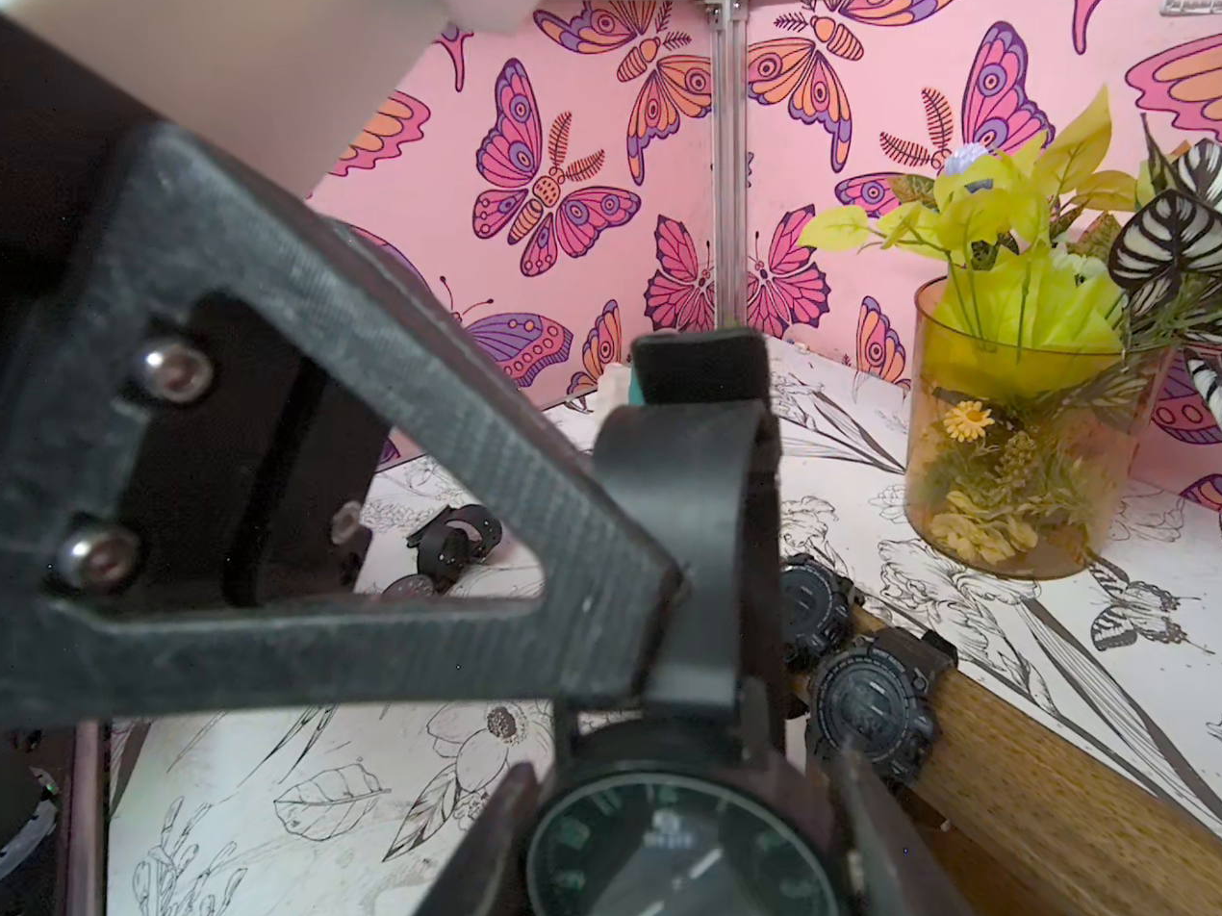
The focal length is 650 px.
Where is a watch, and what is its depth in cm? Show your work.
Position in the image: (872, 687)
Opposite edges: (811, 684), (932, 712)
Size in the image = sqrt((932 - 811)^2 + (712 - 684)^2) = 124 px
Actual size ≈ 4.9 cm
Depth = focal length * actual size / size in the image = 650 * 4.9 / 124 = 25.7 cm
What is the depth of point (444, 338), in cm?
7.7
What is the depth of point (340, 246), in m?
0.076
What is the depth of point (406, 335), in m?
0.072
